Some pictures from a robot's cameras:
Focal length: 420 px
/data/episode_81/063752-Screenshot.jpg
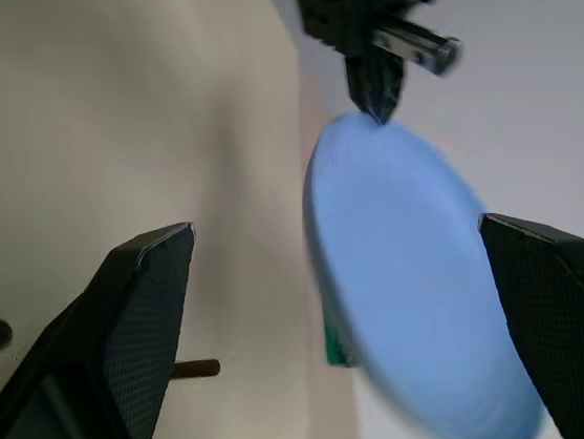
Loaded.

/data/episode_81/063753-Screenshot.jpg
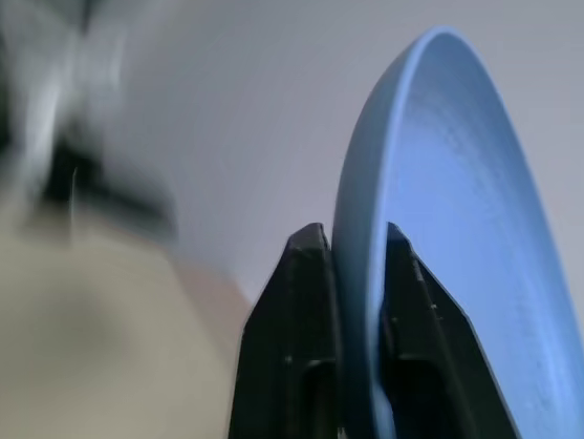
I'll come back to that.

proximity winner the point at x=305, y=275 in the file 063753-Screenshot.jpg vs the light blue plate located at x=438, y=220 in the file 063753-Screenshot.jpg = The point at x=305, y=275 in the file 063753-Screenshot.jpg
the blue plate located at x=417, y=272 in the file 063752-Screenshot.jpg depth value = 26.1 centimetres
